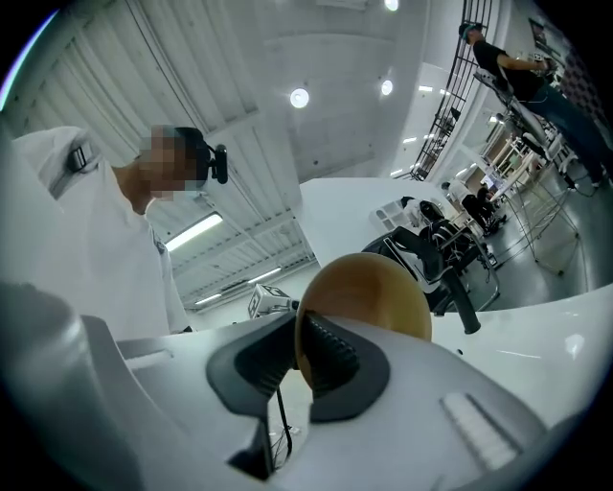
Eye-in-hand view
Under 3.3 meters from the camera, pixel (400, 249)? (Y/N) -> Y.
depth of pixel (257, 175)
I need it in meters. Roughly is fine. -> 2.03 meters.
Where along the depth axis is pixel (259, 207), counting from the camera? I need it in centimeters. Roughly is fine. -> 259 centimeters.
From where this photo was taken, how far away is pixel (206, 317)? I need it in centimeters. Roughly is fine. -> 495 centimeters.
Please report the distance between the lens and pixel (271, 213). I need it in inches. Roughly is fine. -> 113 inches.
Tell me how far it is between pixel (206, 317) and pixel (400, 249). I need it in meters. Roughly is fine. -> 6.89 meters.
